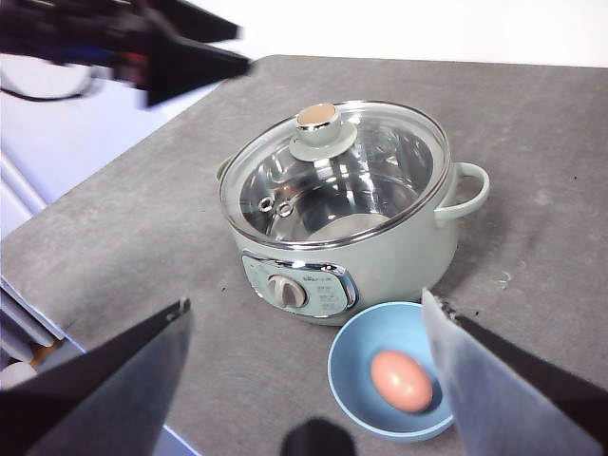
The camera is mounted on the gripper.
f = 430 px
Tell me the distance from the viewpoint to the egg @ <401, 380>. About 35.7 centimetres from the camera.
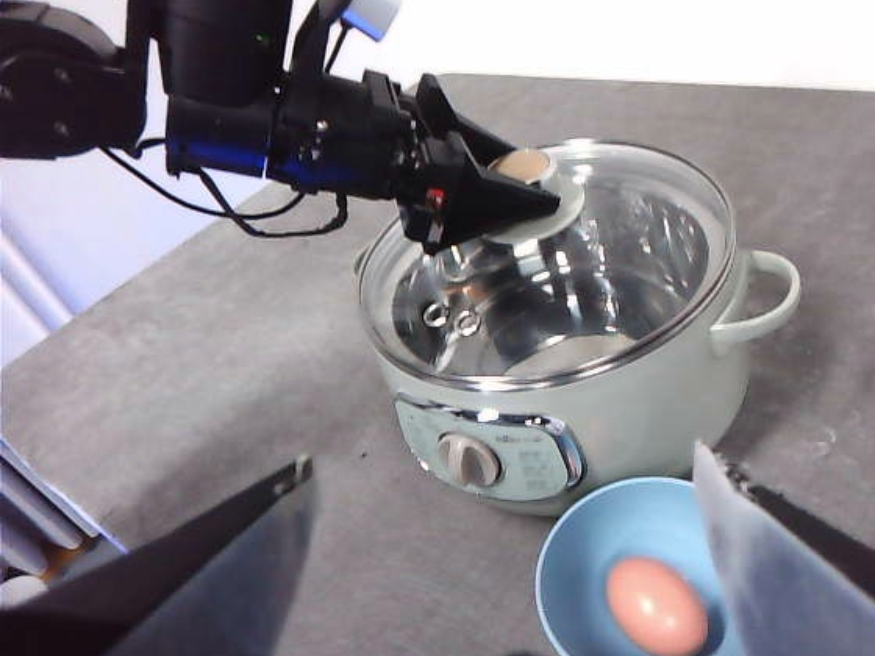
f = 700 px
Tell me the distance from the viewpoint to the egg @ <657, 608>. About 35.6 centimetres from the camera.
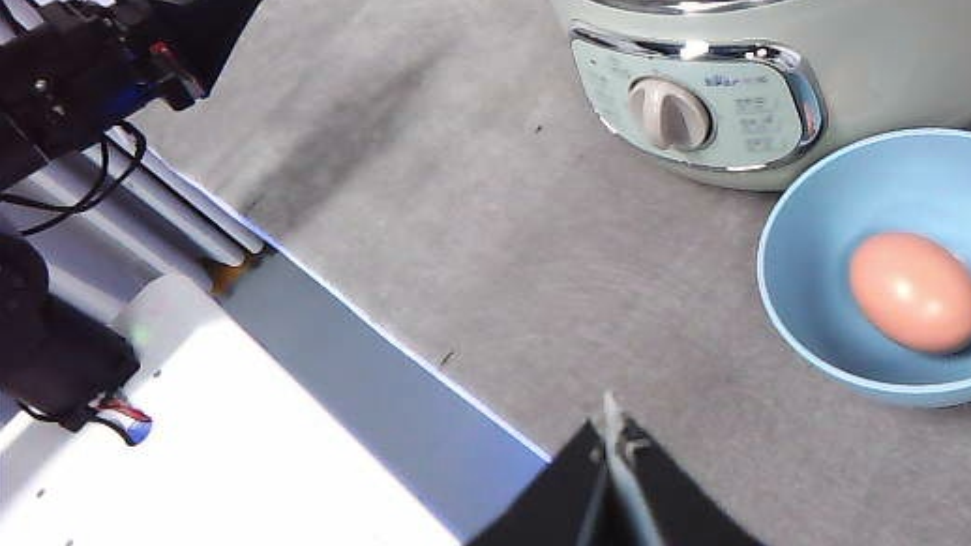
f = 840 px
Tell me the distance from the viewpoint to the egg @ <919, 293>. About 33.3 centimetres from the camera.
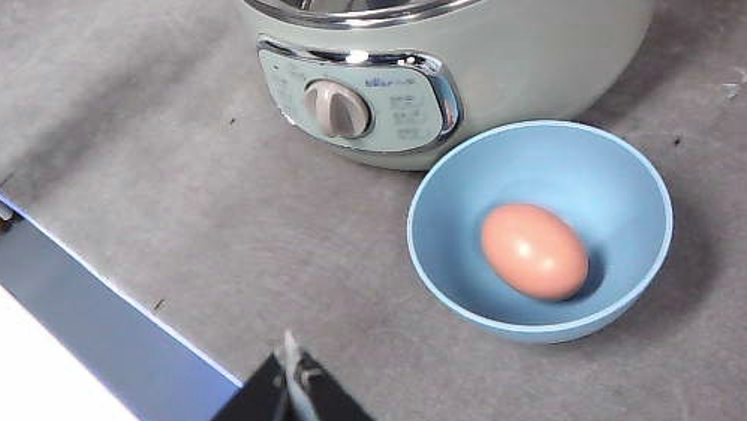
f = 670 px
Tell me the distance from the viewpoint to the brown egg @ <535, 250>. About 33.4 centimetres from the camera.
